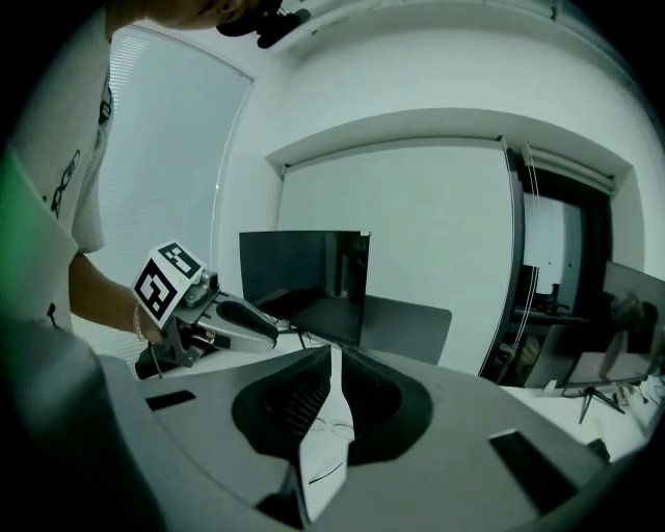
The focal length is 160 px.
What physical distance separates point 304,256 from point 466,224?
68.7cm

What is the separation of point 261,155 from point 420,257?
1.215m

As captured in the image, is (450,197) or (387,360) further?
(450,197)

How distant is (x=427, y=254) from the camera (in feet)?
2.121

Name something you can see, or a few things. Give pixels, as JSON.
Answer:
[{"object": "glasses", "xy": [333, 428]}]

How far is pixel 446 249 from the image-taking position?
1.986 feet

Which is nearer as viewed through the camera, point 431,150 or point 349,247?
point 349,247

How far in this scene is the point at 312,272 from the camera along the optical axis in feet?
1.745

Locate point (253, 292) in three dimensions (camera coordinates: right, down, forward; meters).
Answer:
(-0.401, 0.120, 0.712)

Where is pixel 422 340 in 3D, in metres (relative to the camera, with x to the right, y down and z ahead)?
(0.293, 0.245, 0.466)

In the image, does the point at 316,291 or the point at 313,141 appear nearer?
the point at 316,291

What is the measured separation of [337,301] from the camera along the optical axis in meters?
0.506

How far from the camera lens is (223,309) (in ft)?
0.642

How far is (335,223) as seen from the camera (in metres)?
0.873

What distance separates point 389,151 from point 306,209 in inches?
23.54

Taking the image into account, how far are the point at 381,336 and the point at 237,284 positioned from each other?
0.941 m

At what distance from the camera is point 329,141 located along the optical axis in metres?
0.774

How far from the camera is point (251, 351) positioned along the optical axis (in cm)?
17.7
